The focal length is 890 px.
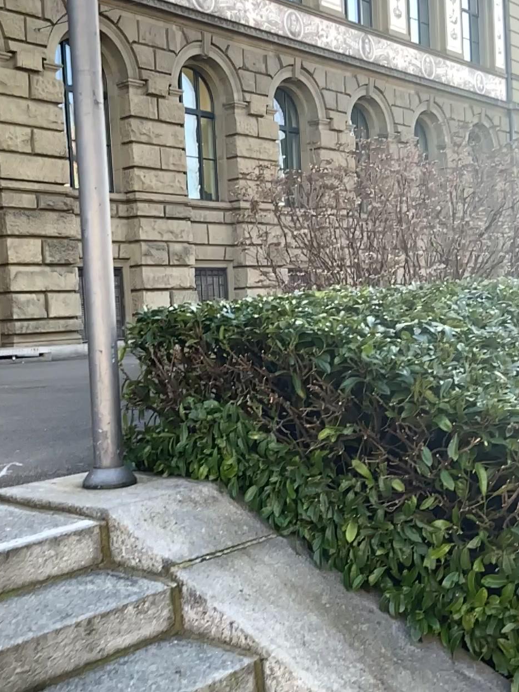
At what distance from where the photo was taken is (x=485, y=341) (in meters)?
3.27

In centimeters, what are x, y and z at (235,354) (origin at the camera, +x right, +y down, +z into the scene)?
(-10, 3, 347)

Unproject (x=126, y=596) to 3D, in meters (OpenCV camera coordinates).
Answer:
(-0.39, 0.74, 2.60)

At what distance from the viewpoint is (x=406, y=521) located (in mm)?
2859

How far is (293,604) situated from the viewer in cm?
274

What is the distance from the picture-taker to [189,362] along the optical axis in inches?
140

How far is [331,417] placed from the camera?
3095mm

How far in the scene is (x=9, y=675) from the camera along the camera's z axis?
2267 mm

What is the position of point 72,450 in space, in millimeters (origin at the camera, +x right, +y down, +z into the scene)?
(-902, 503, 4242)

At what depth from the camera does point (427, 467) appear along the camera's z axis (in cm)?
285

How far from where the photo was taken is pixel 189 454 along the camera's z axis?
3.48 meters

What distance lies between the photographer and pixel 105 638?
2488 millimetres
